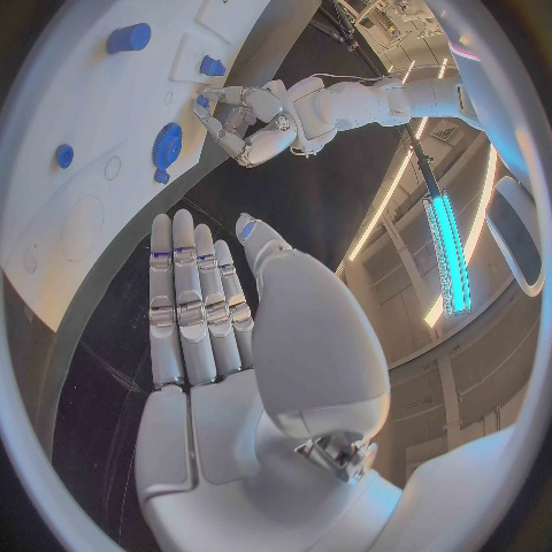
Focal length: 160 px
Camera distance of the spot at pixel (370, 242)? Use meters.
Its depth is about 2.60 m.
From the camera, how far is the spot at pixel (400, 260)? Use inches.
Depth: 78 in.
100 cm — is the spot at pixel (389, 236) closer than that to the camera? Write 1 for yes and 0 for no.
0
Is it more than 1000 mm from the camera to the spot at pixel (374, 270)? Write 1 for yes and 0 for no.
1
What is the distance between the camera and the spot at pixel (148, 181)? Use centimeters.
18 cm from the camera.
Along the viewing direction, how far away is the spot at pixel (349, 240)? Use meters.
About 1.12 m from the camera.
